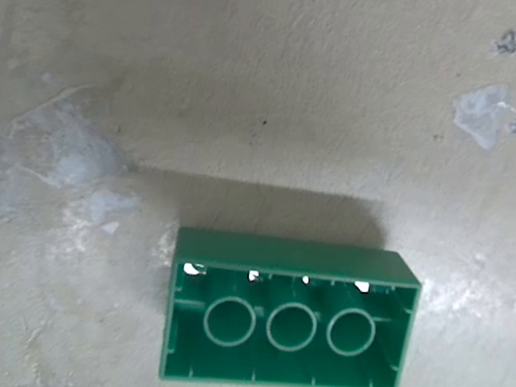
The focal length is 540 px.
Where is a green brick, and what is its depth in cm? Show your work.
Location: (282, 311)
Edge pixels: (169, 302), (410, 328)
Size in the image = sqrt((410 - 169)^2 + (328 - 302)^2) = 242 px
True size: about 6.4 cm
Depth = focal length * true size / size in the image = 540 * 6.4 / 242 = 14.3 cm
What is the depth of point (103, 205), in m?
0.147
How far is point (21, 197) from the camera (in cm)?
14.4
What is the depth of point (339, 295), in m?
0.143
